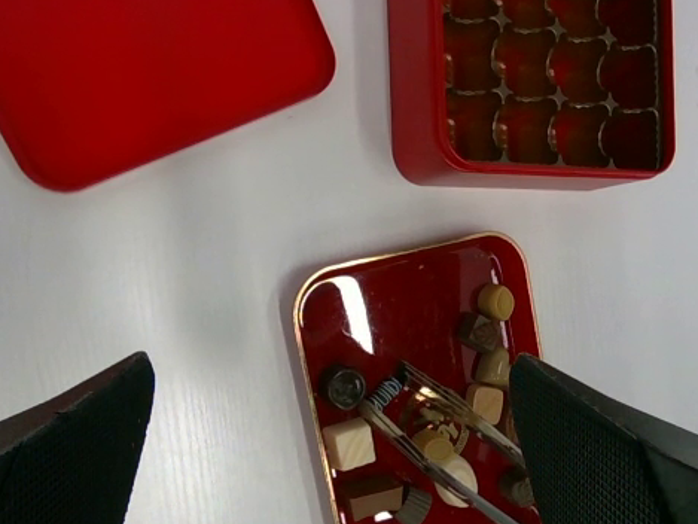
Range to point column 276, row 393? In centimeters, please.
34.2
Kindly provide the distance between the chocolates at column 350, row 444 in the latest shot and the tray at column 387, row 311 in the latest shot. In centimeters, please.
8.5
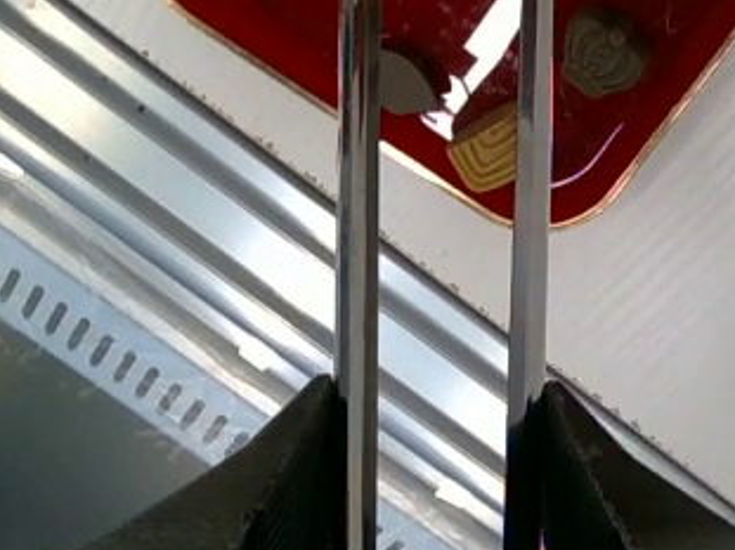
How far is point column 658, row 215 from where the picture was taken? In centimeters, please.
29.7
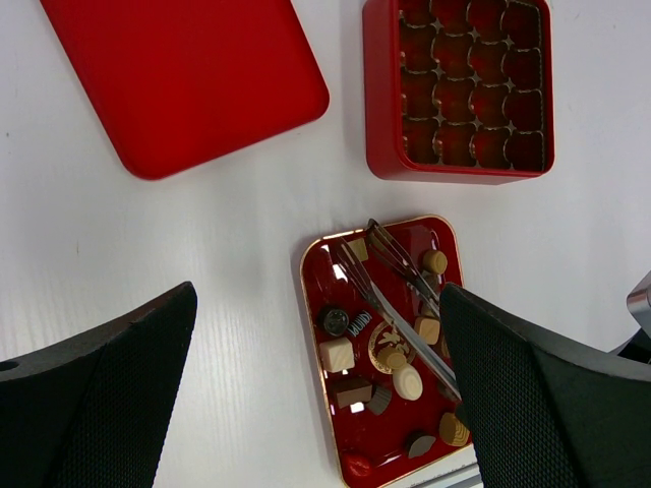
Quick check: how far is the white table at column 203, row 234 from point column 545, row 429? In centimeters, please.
29.1
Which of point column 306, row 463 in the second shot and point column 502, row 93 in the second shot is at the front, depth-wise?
point column 306, row 463 in the second shot
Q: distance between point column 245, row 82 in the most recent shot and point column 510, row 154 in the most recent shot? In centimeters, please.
26.0
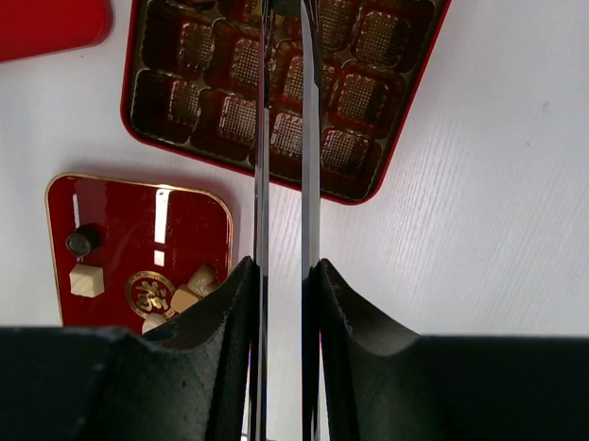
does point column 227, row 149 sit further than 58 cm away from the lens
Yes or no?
no
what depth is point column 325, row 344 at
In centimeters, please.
10.1
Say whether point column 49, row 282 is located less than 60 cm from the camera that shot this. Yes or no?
yes
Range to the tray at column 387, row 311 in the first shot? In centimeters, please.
37.0
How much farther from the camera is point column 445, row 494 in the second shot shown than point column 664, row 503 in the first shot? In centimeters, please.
28.7
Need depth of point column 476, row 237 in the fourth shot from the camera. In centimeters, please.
30.6
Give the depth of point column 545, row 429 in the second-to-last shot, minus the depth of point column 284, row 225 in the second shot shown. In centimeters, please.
-25.4
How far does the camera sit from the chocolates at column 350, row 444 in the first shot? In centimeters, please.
34.1
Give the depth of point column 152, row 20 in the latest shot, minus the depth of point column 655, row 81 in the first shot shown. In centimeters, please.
-16.5
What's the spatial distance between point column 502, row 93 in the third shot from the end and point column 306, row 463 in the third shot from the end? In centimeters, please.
20.6
